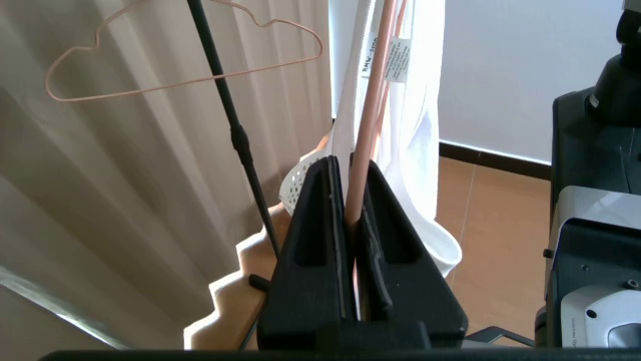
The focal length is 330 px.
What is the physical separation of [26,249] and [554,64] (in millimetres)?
1690

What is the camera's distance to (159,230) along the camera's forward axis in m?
0.919

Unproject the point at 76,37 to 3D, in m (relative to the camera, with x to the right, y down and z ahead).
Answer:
(-0.431, -0.255, 0.589)

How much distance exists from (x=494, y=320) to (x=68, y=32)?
4.585 ft

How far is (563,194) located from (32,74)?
31.82 inches

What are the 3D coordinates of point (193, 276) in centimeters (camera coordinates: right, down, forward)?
(-41.9, 33.1, 112.1)

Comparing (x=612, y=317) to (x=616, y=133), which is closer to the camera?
(x=612, y=317)

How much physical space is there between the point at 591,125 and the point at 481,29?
0.978m

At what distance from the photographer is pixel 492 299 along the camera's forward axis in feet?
3.843

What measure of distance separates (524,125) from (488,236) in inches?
20.73

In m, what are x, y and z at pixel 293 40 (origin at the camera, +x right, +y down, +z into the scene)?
(-0.087, -0.543, 1.283)

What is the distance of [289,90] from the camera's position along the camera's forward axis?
1.369 meters

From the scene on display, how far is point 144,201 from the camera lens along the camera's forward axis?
84.8cm

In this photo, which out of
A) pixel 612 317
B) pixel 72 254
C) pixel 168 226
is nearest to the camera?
pixel 612 317

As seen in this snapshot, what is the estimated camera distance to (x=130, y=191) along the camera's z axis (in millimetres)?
798

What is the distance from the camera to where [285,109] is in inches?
54.60

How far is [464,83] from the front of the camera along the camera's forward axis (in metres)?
1.427

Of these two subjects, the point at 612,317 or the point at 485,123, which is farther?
the point at 485,123

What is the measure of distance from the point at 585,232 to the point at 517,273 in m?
1.038

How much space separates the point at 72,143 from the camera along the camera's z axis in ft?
2.098

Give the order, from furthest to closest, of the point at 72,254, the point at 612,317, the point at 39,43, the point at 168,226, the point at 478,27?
the point at 478,27 → the point at 168,226 → the point at 72,254 → the point at 39,43 → the point at 612,317

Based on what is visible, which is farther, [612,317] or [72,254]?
[72,254]

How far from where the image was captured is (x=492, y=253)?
1296mm
